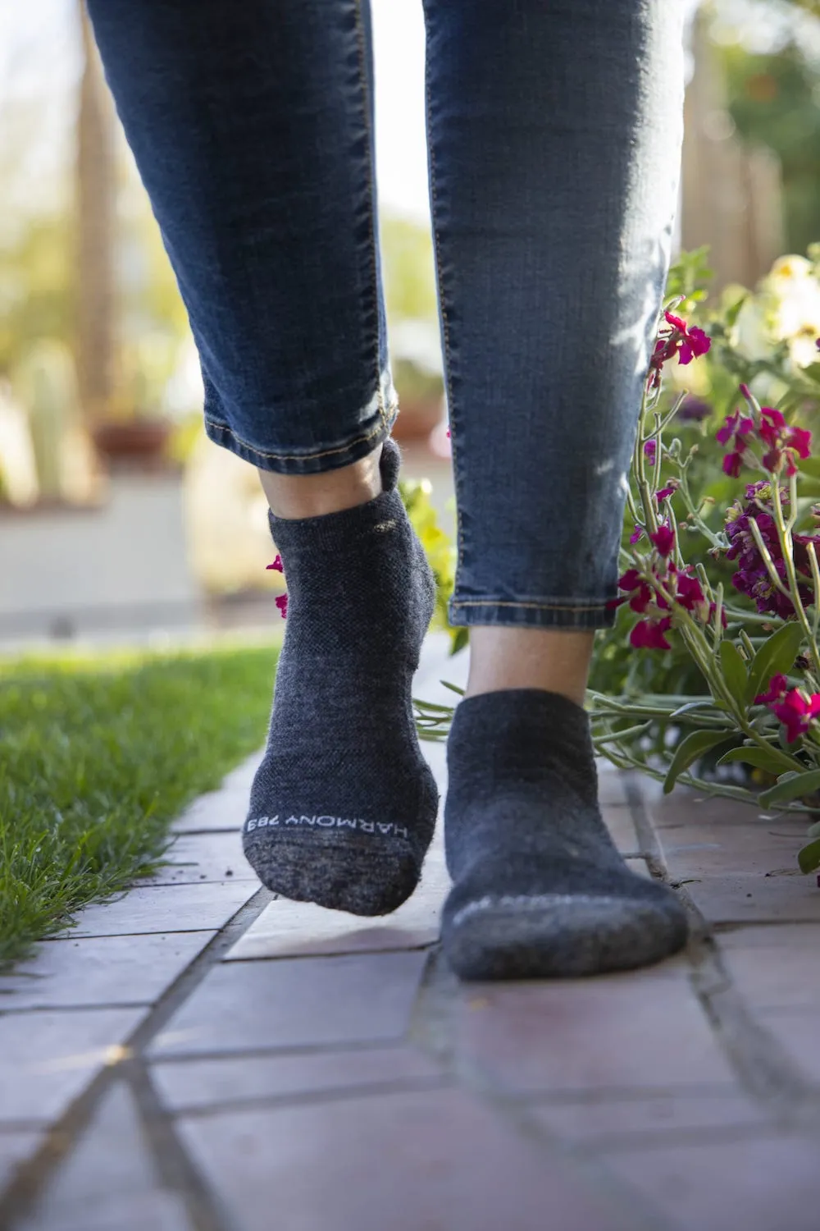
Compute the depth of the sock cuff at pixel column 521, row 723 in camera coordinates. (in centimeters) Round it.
~105 centimetres
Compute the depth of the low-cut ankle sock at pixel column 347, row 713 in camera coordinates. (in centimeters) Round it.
~112 centimetres
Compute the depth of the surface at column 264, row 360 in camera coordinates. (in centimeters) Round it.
~104 centimetres
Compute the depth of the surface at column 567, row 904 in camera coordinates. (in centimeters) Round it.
~98 centimetres
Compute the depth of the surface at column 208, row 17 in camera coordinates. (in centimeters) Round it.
~98 centimetres
